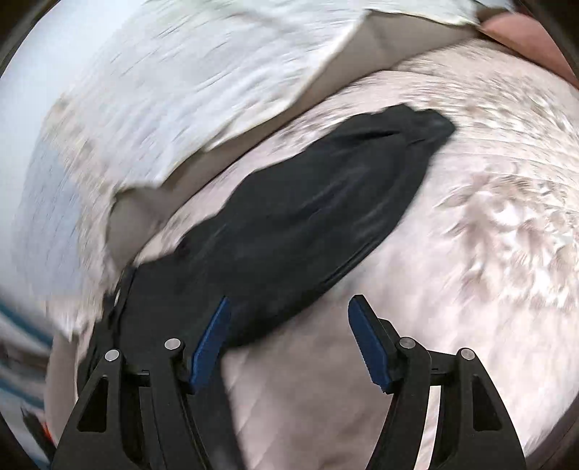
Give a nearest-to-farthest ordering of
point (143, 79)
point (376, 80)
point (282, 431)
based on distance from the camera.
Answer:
point (282, 431) < point (143, 79) < point (376, 80)

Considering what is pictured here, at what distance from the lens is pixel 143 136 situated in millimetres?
338

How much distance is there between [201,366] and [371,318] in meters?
0.07

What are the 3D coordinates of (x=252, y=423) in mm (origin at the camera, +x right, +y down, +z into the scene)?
(-31, 158, 144)

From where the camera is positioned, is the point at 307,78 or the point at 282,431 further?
the point at 307,78

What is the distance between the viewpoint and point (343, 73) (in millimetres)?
351

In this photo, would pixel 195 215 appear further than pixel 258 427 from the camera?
Yes

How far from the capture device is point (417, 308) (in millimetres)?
140

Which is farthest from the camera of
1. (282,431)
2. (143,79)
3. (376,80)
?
(376,80)

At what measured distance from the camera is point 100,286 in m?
0.44

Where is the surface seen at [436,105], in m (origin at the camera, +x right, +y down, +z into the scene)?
(0.222, -0.205, 0.230)

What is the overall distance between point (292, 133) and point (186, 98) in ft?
0.70

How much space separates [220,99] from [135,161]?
21.9 centimetres

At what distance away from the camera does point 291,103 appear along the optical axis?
0.35 m

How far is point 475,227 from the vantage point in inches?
5.47

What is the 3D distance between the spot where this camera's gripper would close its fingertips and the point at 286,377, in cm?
7.8

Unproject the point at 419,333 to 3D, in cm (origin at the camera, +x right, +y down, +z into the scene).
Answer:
(9.3, 6.6, 13.0)

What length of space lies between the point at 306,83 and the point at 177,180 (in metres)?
0.32

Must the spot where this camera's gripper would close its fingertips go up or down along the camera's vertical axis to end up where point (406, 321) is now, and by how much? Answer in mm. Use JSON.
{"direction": "down", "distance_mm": 21}

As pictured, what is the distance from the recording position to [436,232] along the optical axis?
0.520 ft

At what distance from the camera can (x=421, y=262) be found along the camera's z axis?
15.4 centimetres

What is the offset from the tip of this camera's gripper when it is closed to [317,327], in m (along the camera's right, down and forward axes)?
(0.022, 0.031, 0.039)

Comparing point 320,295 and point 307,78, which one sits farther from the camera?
point 307,78

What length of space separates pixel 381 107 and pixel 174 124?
0.36 metres

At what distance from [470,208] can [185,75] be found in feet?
1.55

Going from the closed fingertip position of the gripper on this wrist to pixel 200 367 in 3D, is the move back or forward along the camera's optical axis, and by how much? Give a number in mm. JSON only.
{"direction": "back", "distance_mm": 61}

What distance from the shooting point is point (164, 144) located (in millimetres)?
351
